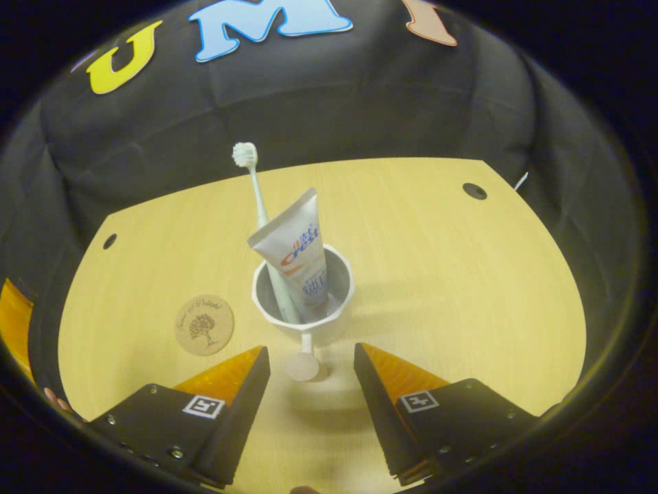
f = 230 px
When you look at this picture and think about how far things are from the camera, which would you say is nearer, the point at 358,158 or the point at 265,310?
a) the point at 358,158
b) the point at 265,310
b) the point at 265,310
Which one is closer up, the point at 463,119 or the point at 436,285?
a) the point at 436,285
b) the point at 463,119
a) the point at 436,285
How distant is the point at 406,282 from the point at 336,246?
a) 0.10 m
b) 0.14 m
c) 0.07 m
a) 0.10 m
